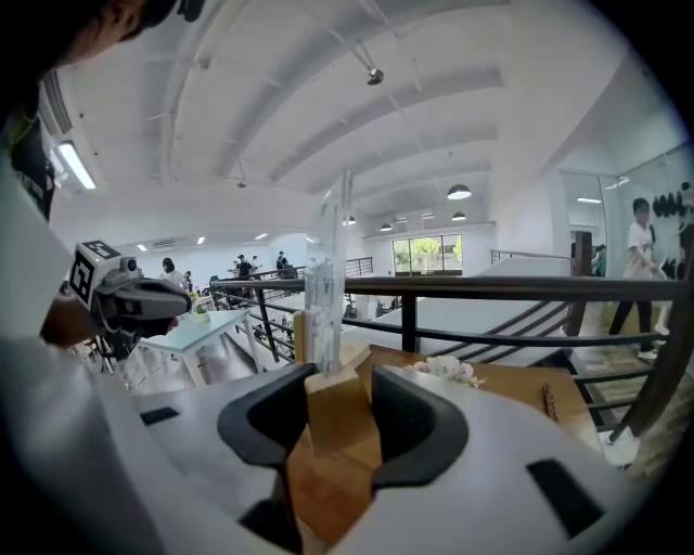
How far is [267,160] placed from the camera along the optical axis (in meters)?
3.19

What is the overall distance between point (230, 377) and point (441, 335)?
6.881 ft

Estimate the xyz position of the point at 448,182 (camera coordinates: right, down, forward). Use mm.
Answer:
(3282, -3242, 4315)

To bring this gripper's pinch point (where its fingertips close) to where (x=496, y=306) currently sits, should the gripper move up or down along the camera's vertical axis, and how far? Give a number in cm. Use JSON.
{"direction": "down", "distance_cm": 20.8}

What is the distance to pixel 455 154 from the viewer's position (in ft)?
10.12

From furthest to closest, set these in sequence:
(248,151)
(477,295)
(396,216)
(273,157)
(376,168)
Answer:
(396,216) > (376,168) > (273,157) > (248,151) > (477,295)

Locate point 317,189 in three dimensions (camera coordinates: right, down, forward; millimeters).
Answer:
(-1005, -3172, 5055)

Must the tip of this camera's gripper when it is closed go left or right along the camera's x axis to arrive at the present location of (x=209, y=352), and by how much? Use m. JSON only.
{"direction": "left", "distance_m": 2.120}

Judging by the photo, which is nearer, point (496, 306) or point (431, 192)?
point (496, 306)

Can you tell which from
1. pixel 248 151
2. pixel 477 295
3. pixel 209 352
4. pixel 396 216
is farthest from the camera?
pixel 396 216

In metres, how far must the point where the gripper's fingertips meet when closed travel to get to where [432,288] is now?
0.55

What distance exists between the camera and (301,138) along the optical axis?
2.69m

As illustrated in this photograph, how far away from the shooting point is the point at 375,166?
3.76 metres

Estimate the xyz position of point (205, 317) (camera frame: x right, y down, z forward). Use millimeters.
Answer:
(-1248, 304, 1167)

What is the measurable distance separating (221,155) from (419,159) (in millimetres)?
4669

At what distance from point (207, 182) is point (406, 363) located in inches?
197.64

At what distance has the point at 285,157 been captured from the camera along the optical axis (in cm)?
323.9

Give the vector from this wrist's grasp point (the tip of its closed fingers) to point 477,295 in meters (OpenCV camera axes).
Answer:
(0.452, -0.010, 0.363)

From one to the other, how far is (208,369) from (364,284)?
2342mm

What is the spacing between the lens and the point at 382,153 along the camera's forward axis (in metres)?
3.47

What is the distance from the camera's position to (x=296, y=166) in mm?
3414

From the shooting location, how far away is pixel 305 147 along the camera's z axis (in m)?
3.05

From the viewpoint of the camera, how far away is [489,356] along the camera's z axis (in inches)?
58.73

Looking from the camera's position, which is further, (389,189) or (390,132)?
(389,189)

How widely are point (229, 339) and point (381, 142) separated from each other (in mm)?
5115

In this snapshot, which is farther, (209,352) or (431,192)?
(431,192)

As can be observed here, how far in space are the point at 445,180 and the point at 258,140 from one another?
5.21 meters
